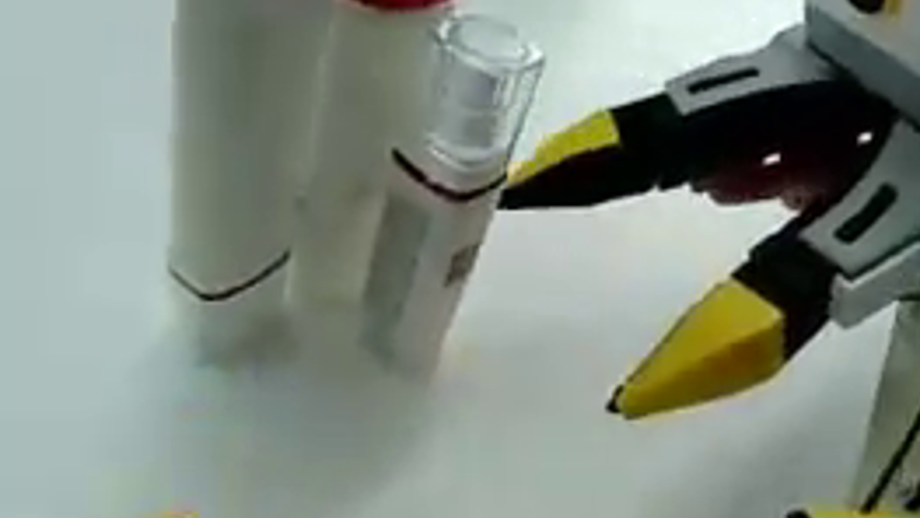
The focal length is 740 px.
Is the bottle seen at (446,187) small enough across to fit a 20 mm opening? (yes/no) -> no
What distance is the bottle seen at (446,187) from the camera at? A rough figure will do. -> 205 mm
